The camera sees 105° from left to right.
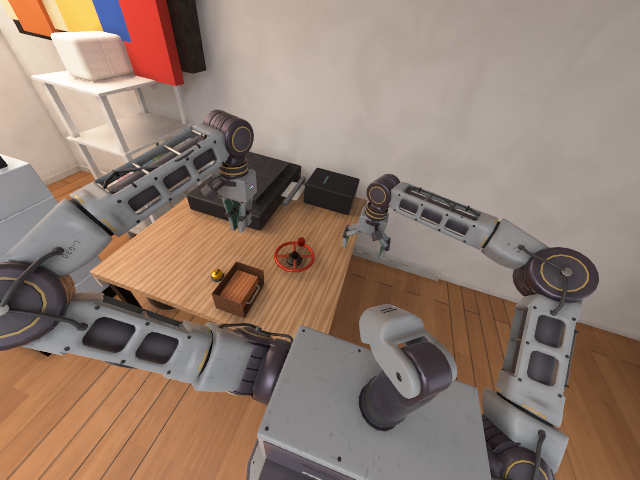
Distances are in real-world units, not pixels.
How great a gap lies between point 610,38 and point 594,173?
77.4 centimetres

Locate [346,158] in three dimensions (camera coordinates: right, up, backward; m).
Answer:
(0.221, 0.681, -2.062)

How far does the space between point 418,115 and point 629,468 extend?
273.9 cm

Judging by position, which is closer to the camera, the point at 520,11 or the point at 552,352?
the point at 552,352

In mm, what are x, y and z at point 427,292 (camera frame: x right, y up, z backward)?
(1075, -525, -2469)

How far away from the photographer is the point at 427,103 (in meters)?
1.65

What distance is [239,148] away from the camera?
486 millimetres

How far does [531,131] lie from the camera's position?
5.200 feet

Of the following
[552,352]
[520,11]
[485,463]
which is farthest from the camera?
[520,11]

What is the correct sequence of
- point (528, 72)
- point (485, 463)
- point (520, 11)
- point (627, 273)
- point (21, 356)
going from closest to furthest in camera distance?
point (485, 463), point (520, 11), point (528, 72), point (21, 356), point (627, 273)

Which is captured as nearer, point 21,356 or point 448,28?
point 448,28

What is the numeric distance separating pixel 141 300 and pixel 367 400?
7.460ft

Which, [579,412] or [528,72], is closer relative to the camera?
[528,72]

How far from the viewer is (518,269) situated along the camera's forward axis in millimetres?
530

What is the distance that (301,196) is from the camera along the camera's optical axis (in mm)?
2053

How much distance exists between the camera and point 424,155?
6.127 feet

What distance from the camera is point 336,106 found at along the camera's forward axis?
71.95 inches

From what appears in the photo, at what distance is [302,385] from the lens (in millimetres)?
408

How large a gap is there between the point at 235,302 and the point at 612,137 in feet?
7.76

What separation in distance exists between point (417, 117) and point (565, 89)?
0.79 m

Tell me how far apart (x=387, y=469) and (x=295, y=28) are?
2121 mm

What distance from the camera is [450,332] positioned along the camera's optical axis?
218.2cm

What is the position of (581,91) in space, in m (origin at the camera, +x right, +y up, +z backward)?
(1.484, 0.843, -1.402)
